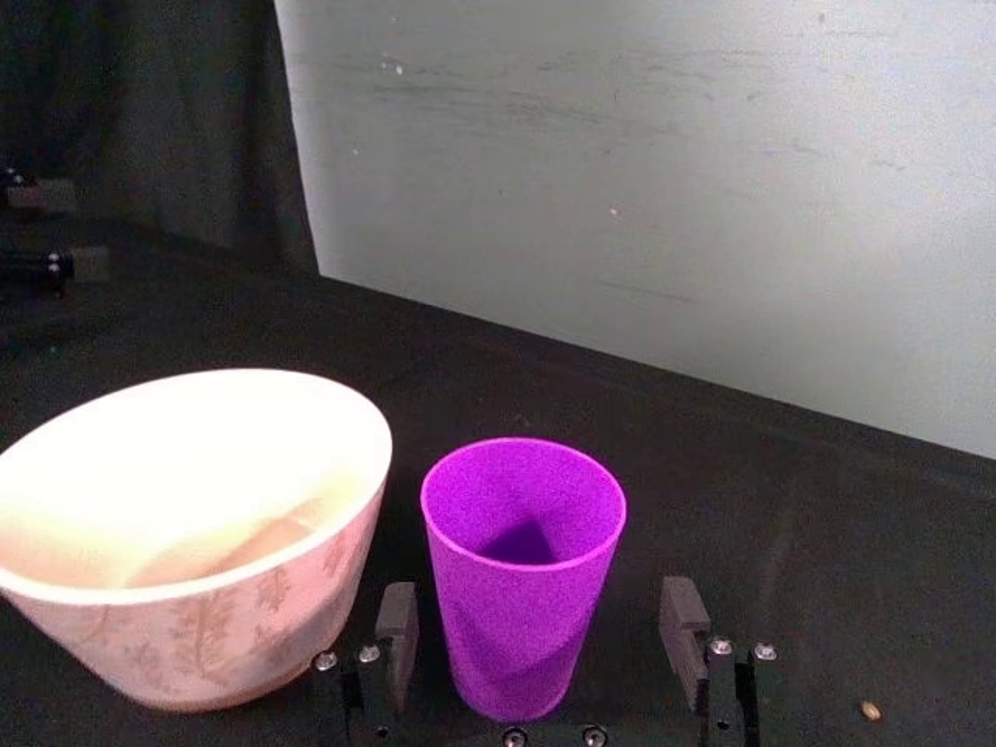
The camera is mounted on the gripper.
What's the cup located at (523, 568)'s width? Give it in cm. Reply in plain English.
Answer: Measured across, the cup located at (523, 568) comes to 5.4 cm.
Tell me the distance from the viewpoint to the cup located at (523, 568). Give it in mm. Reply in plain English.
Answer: The distance between the lens and the cup located at (523, 568) is 163 mm.
